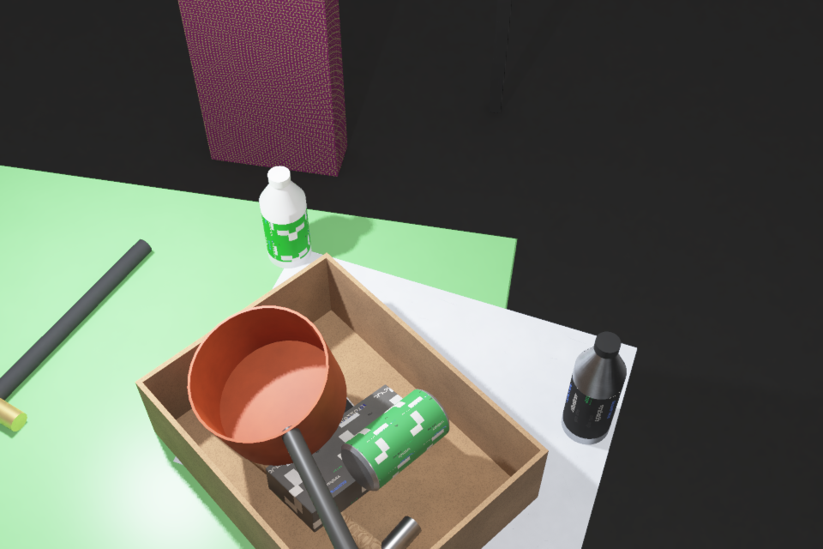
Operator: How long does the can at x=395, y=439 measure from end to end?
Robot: 0.13 meters.
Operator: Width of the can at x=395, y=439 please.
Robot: 0.06 meters.
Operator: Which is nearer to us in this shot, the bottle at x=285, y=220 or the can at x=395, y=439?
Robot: The can.
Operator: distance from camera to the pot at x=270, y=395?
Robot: 1.24 meters.
